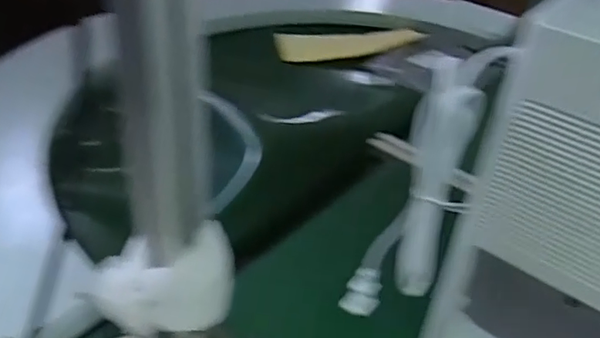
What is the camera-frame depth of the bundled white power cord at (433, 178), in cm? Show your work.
Edge pixels: (454, 57), (369, 315)
Real span parallel to the image plane ≈ 21.7 cm
Span in pixels = √((454 - 369)² + (315 - 57)²) = 272 px
Focal length ≈ 560 px
Distance from the camera = focal length · real span / span in pixels = 560 · 21.7 / 272 = 44.7 cm
